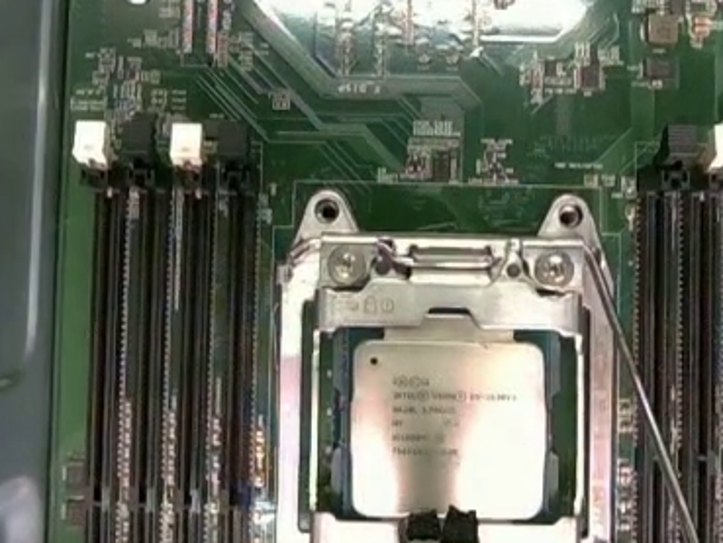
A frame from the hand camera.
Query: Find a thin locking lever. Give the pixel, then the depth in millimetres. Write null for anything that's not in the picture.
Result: (659, 444), 176 millimeters
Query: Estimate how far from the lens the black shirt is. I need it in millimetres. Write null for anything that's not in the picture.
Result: null
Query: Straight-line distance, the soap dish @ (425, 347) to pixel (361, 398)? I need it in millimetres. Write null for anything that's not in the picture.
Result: null
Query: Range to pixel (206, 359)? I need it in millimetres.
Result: 177 millimeters
